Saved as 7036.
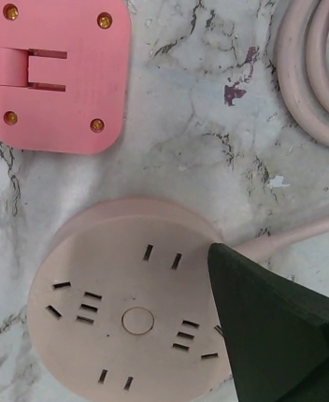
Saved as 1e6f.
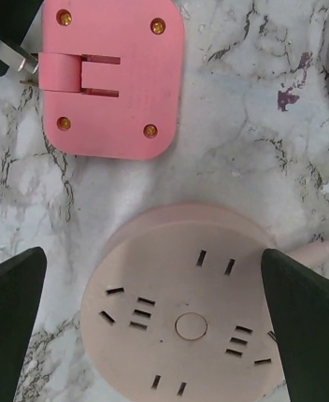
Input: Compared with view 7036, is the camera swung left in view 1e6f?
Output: Yes
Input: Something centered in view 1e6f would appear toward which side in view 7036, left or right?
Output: Left
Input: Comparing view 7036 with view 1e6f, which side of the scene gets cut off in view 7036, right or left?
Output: Left
